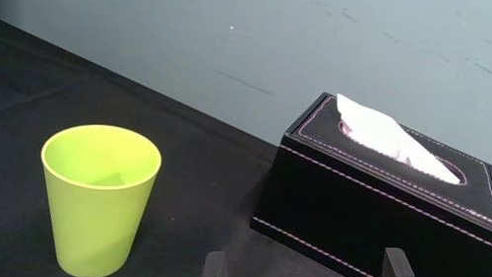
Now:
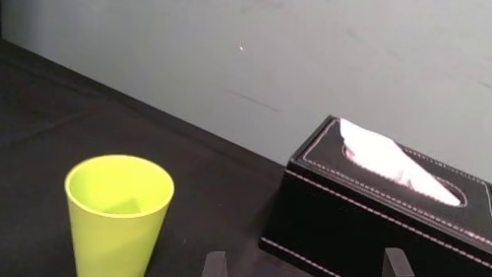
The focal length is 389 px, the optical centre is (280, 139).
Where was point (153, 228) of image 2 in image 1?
[138, 202]
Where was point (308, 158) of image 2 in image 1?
[304, 133]
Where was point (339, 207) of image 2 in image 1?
[337, 184]
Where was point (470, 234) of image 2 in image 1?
[472, 212]
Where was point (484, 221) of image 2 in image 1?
[485, 200]
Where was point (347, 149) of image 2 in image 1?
[344, 125]
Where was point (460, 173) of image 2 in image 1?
[458, 152]
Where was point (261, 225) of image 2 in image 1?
[252, 204]
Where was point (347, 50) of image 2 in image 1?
[341, 30]
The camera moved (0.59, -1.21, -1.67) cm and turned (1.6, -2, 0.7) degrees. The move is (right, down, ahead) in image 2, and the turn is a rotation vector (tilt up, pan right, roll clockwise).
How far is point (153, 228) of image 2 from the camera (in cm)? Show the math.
Match in image 1: (138, 202)
Lens distortion: small
Corrected for the turn = (138, 202) rotated by (-1.6, 2, -0.7) degrees = (153, 214)
Shift in y = 214 - 228 = -14 px
Pixels from centre = 214 - 139 = 75 px
Depth = (focal length × move down - pixels from centre × move ahead) / shift = (389 × (-1.21) - 75 × (-1.67)) / (-14) = (-470.69 - (-125.25)) / (-14) = -345.44 / (-14) = 24.7 cm
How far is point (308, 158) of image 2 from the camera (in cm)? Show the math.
Match in image 1: (304, 133)
Lens distortion: small
Corrected for the turn = (304, 133) rotated by (-1.6, 2, -0.7) degrees = (318, 143)
Shift in y = 143 - 158 = -15 px
Pixels from centre = 143 - 139 = 4 px
Depth = (focal length × move down - pixels from centre × move ahead) / shift = (389 × (-1.21) - 4 × (-1.67)) / (-15) = (-470.69 - (-6.68)) / (-15) = -464.01 / (-15) = 30.9 cm
